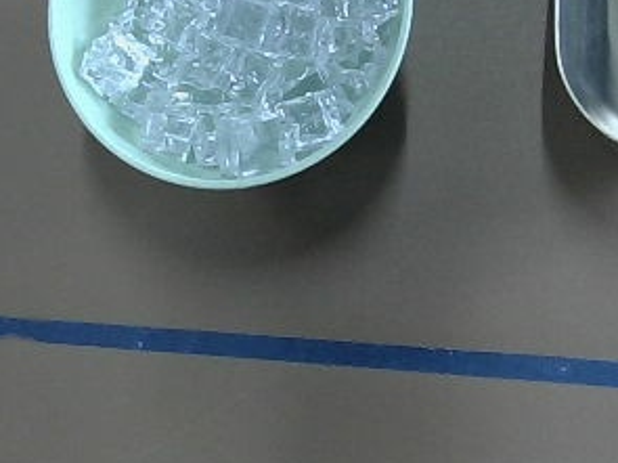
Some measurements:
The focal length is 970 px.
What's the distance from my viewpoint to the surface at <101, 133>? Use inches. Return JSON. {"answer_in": 13.9}
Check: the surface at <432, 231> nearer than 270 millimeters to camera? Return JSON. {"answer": false}
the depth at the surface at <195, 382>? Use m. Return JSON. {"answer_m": 0.397}
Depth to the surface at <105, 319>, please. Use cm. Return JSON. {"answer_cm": 40.6}
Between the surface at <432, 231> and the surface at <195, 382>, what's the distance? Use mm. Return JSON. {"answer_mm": 114}
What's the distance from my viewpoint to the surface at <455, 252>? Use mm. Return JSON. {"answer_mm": 383}
